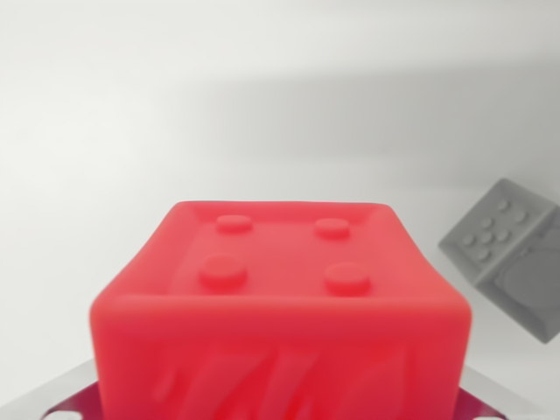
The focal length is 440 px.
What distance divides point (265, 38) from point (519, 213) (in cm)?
15.8

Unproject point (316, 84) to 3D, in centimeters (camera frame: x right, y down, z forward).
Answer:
(1.6, -6.9, 24.1)

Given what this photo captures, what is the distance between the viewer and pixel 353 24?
0.762ft

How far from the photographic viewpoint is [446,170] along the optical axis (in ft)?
0.834

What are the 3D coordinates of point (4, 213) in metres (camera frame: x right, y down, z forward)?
(-0.168, 0.001, 0.265)

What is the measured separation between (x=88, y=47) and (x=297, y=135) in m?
0.120

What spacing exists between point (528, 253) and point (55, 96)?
0.846 ft

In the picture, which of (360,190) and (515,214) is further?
(360,190)

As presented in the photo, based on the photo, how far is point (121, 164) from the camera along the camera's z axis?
10.07 inches

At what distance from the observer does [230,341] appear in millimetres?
67

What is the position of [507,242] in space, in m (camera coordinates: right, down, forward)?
(0.109, 0.015, 0.220)

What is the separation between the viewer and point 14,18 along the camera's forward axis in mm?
234

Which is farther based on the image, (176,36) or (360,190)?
(360,190)

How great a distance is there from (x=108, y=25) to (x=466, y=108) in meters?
0.196

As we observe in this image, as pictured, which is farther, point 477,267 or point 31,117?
point 31,117

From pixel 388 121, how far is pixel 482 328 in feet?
0.480

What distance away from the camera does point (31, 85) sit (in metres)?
0.243

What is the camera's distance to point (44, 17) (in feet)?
0.766

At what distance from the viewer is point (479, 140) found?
24.9cm

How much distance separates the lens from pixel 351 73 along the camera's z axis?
23.9 cm

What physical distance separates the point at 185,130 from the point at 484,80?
0.165m
